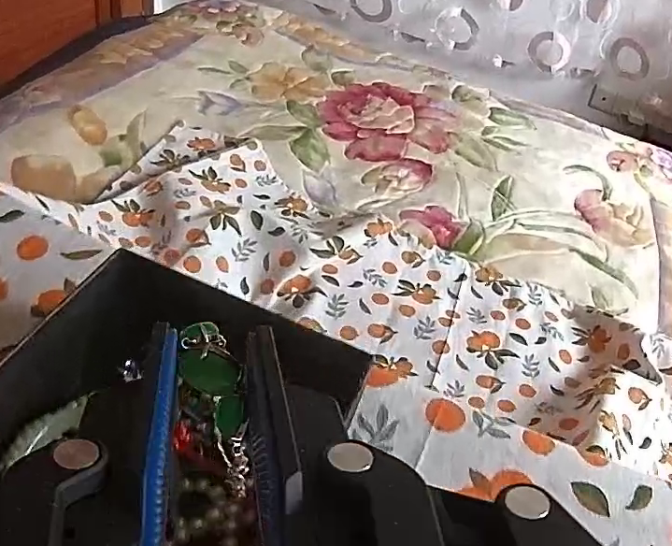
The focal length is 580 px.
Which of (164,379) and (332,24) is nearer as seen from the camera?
(164,379)

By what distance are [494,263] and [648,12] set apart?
1390mm

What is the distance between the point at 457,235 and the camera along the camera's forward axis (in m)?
0.824

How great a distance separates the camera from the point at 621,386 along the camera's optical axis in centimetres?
58.9

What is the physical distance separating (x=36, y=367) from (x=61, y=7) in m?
1.096

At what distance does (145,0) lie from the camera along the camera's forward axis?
2.040 metres

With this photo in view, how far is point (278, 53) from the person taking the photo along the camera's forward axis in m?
1.182

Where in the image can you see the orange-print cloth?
[543,433]

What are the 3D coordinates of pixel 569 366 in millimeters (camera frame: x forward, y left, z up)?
(661, -290, -119)

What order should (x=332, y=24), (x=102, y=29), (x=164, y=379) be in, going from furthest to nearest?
(x=332, y=24) > (x=102, y=29) > (x=164, y=379)

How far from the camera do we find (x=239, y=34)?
3.906 ft

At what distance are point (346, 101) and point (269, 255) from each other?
0.505m

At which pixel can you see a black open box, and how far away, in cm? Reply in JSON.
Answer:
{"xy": [66, 349], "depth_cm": 23.4}

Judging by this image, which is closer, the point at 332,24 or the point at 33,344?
the point at 33,344

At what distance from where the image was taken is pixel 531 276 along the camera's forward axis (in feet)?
2.609

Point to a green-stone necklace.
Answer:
(211, 381)

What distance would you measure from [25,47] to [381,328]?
0.894 meters

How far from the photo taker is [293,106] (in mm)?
1046

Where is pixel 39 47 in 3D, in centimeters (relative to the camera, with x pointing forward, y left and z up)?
(100.6, 60.0, 46.3)

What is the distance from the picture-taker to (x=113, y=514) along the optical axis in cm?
7.1
